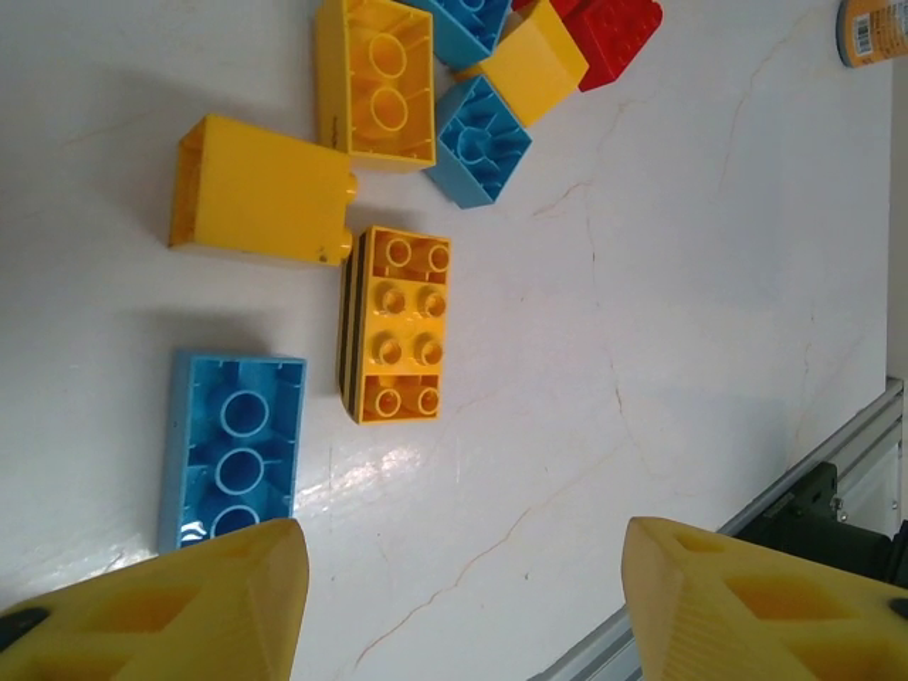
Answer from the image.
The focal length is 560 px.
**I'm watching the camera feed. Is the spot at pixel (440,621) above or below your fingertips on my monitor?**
below

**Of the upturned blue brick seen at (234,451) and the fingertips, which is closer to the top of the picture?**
the upturned blue brick seen at (234,451)

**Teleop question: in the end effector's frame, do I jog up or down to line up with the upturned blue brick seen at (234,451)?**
down

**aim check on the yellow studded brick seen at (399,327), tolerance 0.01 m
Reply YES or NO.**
NO

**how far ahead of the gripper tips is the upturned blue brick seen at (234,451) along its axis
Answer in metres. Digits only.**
0.054

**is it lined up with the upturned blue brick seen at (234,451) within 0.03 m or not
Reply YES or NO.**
NO

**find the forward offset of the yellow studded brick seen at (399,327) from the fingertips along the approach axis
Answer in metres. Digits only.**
0.098

